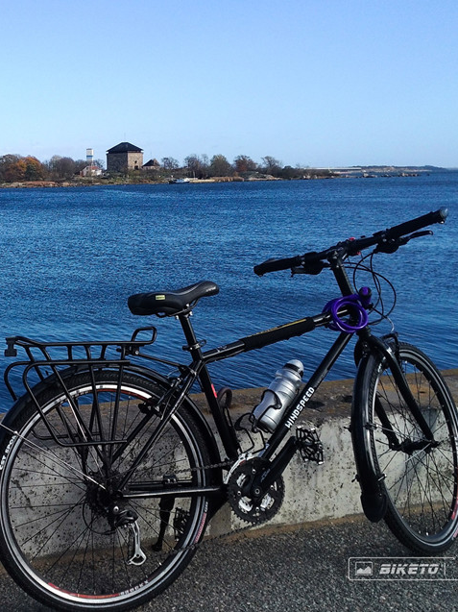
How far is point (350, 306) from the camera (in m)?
3.580
